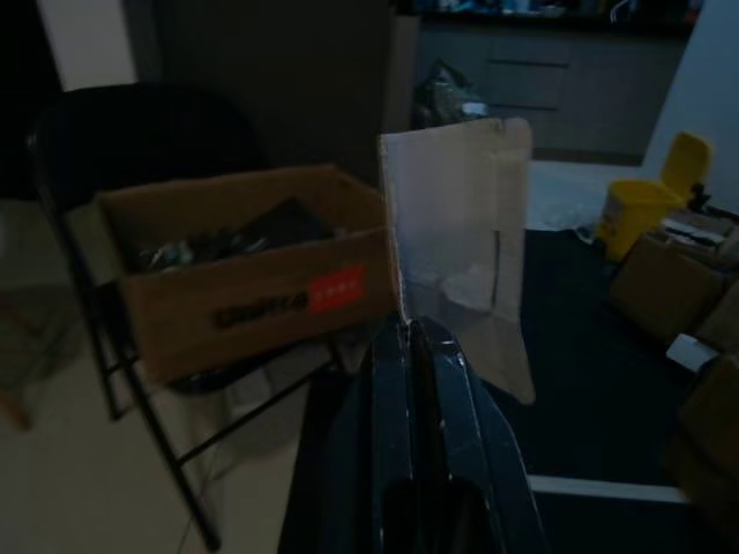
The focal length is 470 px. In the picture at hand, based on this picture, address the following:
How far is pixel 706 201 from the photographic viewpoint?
4.461 feet

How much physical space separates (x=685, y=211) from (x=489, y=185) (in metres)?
1.48

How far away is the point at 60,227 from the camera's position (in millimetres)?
696

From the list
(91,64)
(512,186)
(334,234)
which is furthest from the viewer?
(91,64)

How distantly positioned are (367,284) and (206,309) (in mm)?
246

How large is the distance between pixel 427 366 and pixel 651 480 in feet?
3.67

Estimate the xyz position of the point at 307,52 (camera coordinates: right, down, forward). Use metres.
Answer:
(-0.128, -0.436, 0.903)

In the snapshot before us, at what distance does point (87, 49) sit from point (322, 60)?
1.366ft

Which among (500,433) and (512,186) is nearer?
(500,433)

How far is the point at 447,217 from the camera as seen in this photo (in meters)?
0.14

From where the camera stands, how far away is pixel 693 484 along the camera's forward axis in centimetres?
91.2

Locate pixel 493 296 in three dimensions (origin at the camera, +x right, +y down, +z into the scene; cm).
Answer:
(3.5, 0.5, 13.8)

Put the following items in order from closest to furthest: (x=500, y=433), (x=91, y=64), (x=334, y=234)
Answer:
(x=500, y=433) < (x=334, y=234) < (x=91, y=64)

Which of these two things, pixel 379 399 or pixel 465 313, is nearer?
pixel 379 399

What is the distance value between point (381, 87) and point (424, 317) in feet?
3.01

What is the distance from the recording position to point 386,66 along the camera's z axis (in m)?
0.92

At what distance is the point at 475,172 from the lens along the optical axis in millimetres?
134

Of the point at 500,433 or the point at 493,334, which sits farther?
the point at 493,334

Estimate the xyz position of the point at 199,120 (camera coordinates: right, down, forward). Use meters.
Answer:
(-0.329, -0.296, 0.880)

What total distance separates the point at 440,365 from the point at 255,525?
35.71 inches

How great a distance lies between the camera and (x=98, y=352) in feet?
2.90

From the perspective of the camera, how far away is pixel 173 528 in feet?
2.75

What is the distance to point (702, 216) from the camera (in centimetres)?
129.6
